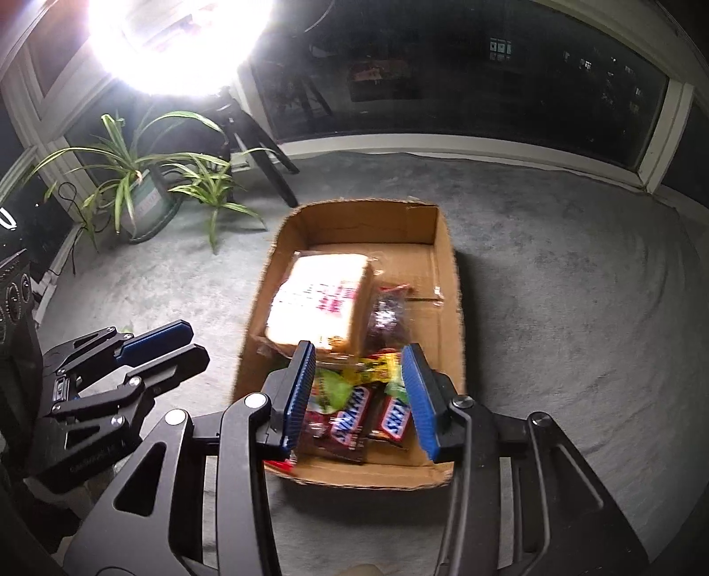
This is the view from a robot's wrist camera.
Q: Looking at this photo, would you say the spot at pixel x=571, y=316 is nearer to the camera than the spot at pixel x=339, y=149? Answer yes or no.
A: yes
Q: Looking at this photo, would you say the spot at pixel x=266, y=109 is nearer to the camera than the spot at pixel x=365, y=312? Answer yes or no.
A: no
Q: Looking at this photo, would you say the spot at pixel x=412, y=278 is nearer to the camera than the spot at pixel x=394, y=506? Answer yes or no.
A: no
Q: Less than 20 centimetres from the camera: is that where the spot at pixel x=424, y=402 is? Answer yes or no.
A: yes
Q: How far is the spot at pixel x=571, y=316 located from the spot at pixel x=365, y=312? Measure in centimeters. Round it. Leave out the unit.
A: 24
